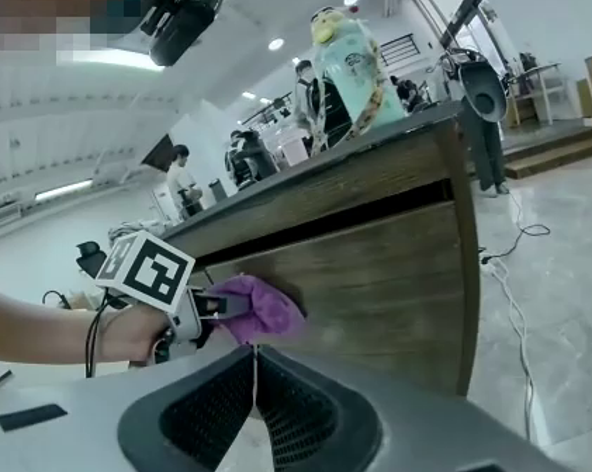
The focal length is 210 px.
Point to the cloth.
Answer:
[258, 306]

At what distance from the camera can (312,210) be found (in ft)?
0.785

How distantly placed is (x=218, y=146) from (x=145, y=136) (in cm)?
179.4

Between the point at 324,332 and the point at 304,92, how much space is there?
190.1 centimetres

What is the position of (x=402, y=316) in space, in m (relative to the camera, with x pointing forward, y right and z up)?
(0.257, 0.139, -0.101)

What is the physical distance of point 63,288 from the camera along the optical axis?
104.44 inches

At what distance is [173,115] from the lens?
304.0 centimetres

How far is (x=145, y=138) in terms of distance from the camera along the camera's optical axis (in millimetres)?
3334

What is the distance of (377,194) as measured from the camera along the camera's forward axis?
0.695 ft

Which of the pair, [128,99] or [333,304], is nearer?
[333,304]

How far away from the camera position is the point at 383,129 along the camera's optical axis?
0.185 metres

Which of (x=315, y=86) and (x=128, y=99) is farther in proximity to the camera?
(x=128, y=99)

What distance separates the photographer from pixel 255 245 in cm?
29.2

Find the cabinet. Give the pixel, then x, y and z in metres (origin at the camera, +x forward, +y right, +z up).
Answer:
(380,291), at (0.254, 0.104, -0.067)

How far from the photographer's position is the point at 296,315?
29.8 centimetres

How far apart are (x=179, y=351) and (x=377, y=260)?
241mm

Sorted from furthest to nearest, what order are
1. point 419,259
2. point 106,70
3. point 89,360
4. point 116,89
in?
1. point 116,89
2. point 106,70
3. point 419,259
4. point 89,360

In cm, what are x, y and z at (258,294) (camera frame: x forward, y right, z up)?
(28.9, -5.2, -8.2)

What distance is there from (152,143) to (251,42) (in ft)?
8.861
